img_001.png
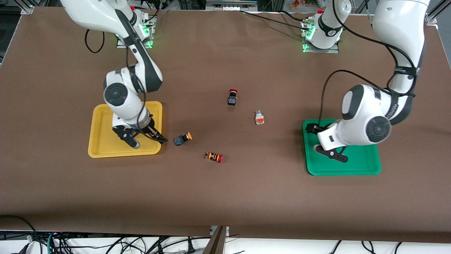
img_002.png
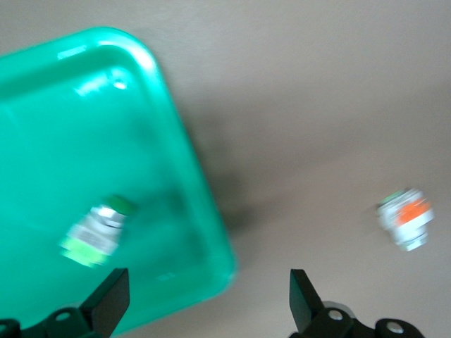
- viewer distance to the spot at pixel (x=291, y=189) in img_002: 11.7 inches
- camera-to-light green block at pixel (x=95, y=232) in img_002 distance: 9.6 inches
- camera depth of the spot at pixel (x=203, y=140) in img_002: 10.3 inches
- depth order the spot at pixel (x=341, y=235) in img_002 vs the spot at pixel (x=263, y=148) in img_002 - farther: The spot at pixel (x=341, y=235) in img_002
